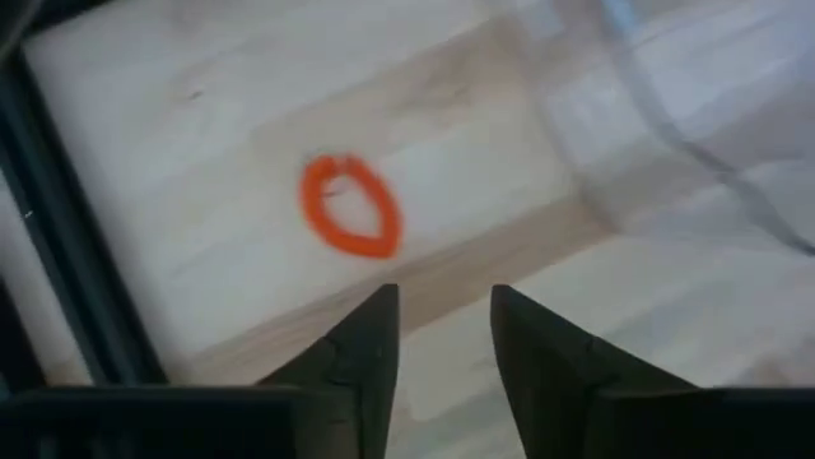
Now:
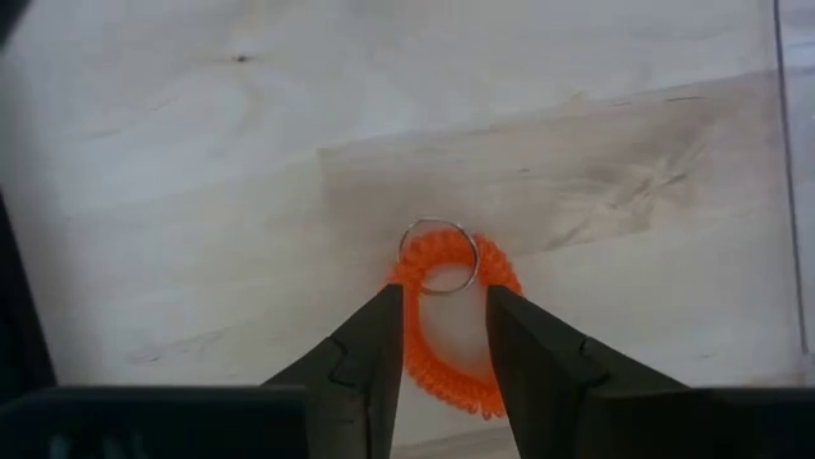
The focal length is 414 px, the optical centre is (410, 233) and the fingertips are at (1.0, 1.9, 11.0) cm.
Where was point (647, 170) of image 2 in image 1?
[438, 92]
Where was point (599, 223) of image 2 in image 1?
[418, 131]
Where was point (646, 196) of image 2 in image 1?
[442, 109]
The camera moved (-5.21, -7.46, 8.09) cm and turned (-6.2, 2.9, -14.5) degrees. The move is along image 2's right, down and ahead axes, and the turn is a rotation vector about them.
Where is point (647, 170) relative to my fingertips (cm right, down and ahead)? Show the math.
Match in image 1: (438, 92)
Lens distortion: small
With the camera's turn undone = (438, 92) rotated by (6.2, -2.9, 14.5) degrees = (459, 51)
Disparity in x = 459 - 647 = -188 px
Pixels from centre = 459 - 410 = 49 px
Depth = (focal length × move right - pixels from centre × move ahead) / disparity = (414 × (-5.21) - 49 × 8.09) / (-188) = (-2156.94 - 396.41) / (-188) = -2553.35 / (-188) = 13.6 cm
Right of the camera = (x - centre x) × depth / focal length = (647 - 410) × 13.6 / 414 = 7.8 cm
Down from the camera = (y - centre y) × depth / focal length = (170 - 233) × 13.6 / 414 = -2.1 cm
From the fingertips = (right, down, depth) - fingertips = (7.8, -2.1, 13.6) - (1.0, 1.9, 11.0) = (6.8, -4.0, 2.6) cm
Between the fingers? no
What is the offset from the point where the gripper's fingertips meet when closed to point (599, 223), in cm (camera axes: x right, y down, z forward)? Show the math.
Match in image 1: (418, 131)
Lens distortion: small
With the camera's turn undone = (418, 131) rotated by (6.2, -2.9, 14.5) degrees = (429, 85)
Disparity in x = 429 - 599 = -170 px
Pixels from centre = 429 - 410 = 19 px
Depth = (focal length × move right - pixels from centre × move ahead) / disparity = (414 × (-5.21) - 19 × 8.09) / (-170) = (-2156.94 - 153.71) / (-170) = -2310.65 / (-170) = 13.6 cm
Right of the camera = (x - centre x) × depth / focal length = (599 - 410) × 13.6 / 414 = 6.2 cm
Down from the camera = (y - centre y) × depth / focal length = (223 - 233) × 13.6 / 414 = -0.3 cm
From the fingertips = (right, down, depth) - fingertips = (6.2, -0.3, 13.6) - (1.0, 1.9, 11.0) = (5.2, -2.2, 2.6) cm
Between the fingers? no
